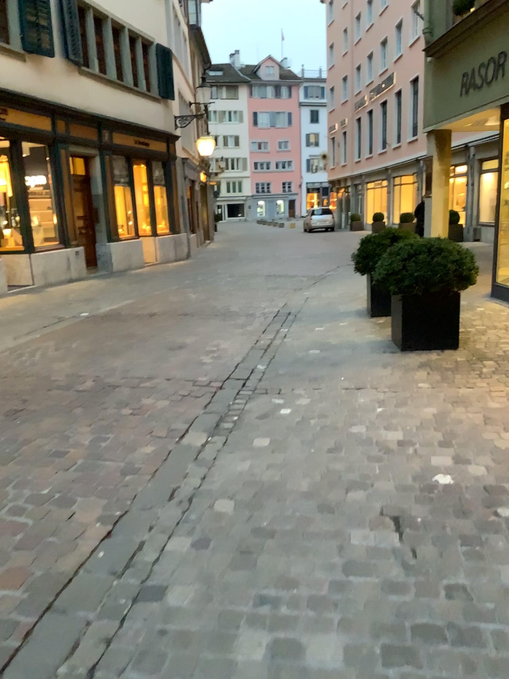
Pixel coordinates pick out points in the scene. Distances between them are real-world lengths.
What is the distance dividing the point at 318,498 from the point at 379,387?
5.41ft

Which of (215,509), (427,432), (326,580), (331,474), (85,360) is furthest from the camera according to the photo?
(85,360)

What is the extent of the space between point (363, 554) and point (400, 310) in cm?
319

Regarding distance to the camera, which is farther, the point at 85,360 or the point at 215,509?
the point at 85,360

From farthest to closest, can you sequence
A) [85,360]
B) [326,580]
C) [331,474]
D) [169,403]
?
[85,360]
[169,403]
[331,474]
[326,580]

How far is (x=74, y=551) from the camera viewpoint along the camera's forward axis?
2217 mm

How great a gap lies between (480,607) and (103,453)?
2.03 meters

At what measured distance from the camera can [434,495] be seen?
2.49 m

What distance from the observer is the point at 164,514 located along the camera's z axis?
8.11 ft

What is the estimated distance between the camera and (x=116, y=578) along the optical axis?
80.7 inches

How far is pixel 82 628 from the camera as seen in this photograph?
181 cm

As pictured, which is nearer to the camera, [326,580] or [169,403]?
[326,580]

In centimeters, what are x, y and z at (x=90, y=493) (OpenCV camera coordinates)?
(-77, 77, 266)

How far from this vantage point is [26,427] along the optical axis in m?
3.44

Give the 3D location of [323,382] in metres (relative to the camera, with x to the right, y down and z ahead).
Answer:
(0.53, 0.38, 4.24)

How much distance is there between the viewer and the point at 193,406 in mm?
3834

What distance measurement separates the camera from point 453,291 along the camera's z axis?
4.82 meters

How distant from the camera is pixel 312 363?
475cm

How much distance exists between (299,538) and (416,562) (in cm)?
45

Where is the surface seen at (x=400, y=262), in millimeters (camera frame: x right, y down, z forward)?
(1298, -613, 4957)

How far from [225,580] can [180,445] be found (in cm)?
126

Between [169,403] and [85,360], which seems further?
[85,360]

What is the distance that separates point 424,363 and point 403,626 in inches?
119
